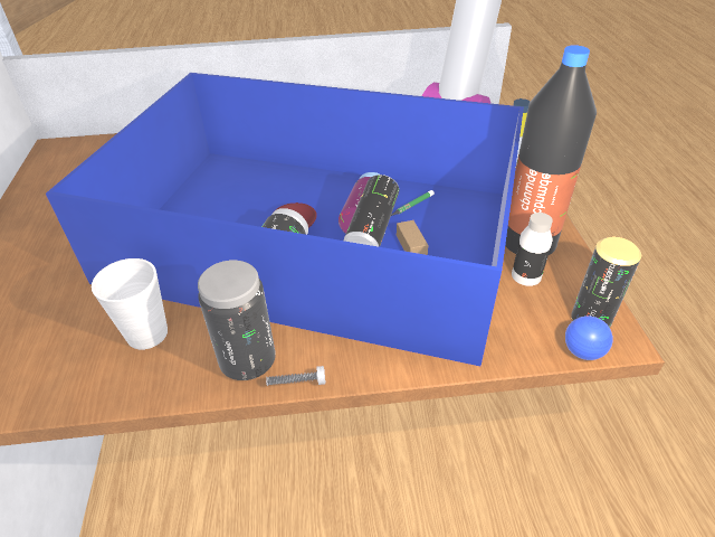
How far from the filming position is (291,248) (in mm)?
671

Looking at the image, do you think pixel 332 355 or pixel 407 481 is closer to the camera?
pixel 332 355

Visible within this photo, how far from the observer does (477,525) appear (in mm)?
1212

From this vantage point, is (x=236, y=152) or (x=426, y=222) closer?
(x=426, y=222)

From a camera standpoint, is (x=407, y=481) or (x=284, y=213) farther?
(x=407, y=481)

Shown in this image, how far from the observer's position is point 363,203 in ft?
2.68

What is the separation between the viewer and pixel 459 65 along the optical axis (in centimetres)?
92.0

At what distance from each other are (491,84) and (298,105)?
48.4cm

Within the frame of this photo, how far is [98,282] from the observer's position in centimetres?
70.3

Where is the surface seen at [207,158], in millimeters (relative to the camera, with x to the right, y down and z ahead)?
(-304, -223, 1106)

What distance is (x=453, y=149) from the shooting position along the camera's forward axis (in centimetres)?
96.2

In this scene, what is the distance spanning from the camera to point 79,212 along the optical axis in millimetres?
736

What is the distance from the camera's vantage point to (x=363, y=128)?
38.68 inches

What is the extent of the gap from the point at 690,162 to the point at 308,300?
2.15 m

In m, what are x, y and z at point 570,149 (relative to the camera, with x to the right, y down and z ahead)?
(0.286, -0.160, 0.739)

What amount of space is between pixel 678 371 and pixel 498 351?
3.422 ft

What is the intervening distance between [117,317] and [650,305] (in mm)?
1557
